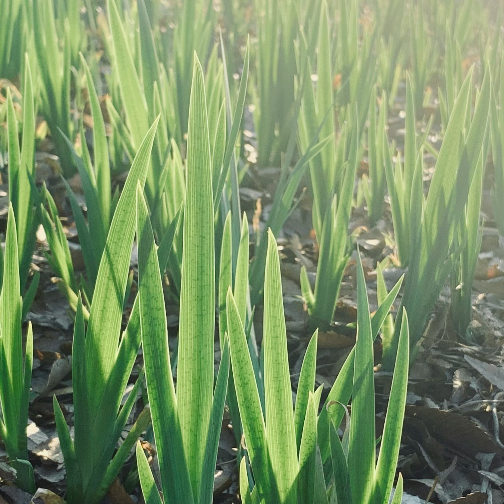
Based on the photo, the length of the brown dead leaf at (449, 431) is estimated at four inches.
